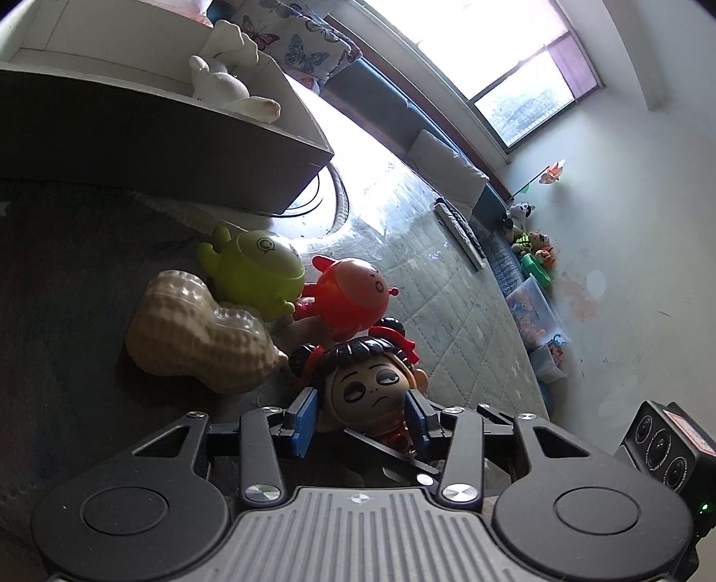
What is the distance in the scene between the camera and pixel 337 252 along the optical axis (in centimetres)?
30.3

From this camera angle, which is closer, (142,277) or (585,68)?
(142,277)

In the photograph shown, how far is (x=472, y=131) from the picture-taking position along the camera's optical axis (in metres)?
2.551

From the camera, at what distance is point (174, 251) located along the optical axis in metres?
0.178

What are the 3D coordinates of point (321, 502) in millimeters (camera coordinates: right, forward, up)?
(-7, 58, -42)

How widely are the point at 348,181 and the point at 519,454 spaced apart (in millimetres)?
404

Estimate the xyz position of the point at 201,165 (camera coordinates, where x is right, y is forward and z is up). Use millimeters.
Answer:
(-98, 187, 80)

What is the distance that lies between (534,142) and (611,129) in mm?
785

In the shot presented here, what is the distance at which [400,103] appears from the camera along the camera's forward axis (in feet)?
5.806

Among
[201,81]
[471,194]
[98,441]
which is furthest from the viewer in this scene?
[471,194]

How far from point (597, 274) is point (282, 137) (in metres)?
2.276

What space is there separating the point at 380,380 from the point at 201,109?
0.166 metres

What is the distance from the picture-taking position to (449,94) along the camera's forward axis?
7.615 ft

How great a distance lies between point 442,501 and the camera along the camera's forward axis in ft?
0.190

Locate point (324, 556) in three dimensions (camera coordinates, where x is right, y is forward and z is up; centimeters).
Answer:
(-0.6, 4.3, -4.3)

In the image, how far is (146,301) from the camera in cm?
11.4

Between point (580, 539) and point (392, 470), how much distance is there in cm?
10.1

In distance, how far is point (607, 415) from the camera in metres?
1.440

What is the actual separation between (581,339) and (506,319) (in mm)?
1599

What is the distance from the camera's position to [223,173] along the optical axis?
202 millimetres

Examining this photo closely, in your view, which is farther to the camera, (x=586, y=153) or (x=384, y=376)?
(x=586, y=153)

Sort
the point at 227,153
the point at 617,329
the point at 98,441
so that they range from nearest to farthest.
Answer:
the point at 98,441
the point at 227,153
the point at 617,329

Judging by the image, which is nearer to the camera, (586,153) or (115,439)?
(115,439)
